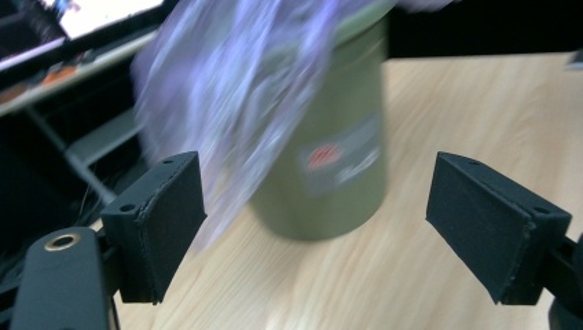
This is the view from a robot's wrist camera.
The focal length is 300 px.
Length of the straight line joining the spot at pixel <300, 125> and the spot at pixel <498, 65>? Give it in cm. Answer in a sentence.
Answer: The real-world distance between the spot at pixel <300, 125> and the spot at pixel <498, 65> is approximately 43.6 cm.
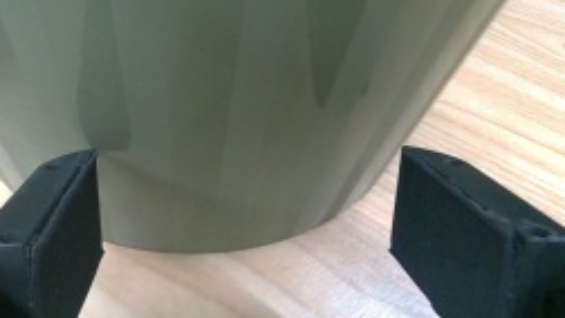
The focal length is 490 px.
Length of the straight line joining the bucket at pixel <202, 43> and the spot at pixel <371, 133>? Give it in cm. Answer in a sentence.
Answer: The real-world distance between the bucket at pixel <202, 43> and the spot at pixel <371, 133> is approximately 5.0 cm.
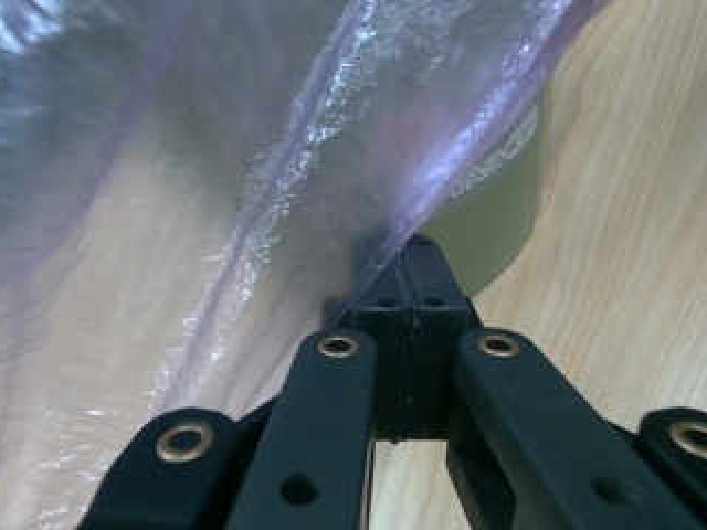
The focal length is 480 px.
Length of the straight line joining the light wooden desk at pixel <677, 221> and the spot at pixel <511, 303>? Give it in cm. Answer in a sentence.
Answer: The real-world distance between the light wooden desk at pixel <677, 221> and the spot at pixel <511, 303> is approximately 8.5 cm.
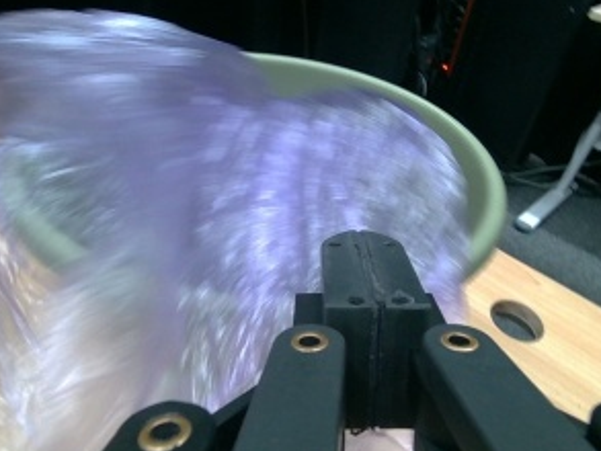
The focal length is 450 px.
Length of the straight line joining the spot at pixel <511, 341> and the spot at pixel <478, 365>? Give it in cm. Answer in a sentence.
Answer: The real-world distance between the spot at pixel <511, 341> and the spot at pixel <478, 365> is approximately 36.7 cm.
